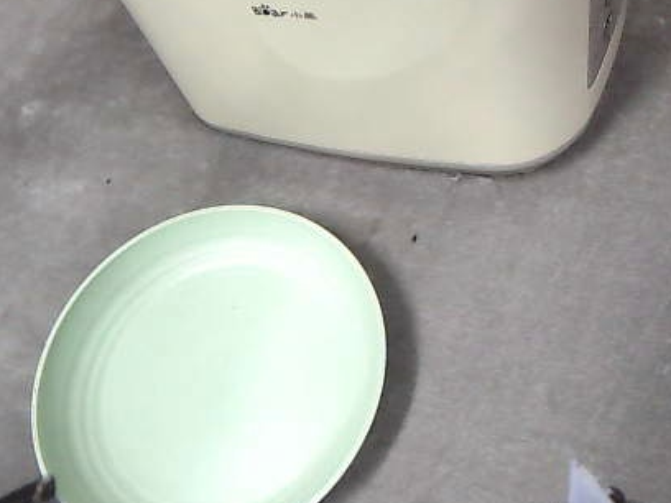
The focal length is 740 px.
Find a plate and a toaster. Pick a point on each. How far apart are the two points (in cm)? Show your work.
Plate: at (209, 382), depth ~ 40.2 cm
Toaster: at (472, 64), depth ~ 32.3 cm
Gap across the image ~ 19.0 cm
Depth gap = 40.2 - 32.3 = 7.9 cm
Straight-line distance = sqrt(gap across the image**2 + depth gap**2) = sqrt(19.0**2 + 7.9**2) = 20.6 cm
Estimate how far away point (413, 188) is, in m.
0.42
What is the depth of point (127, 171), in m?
0.49
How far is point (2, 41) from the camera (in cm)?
58.0
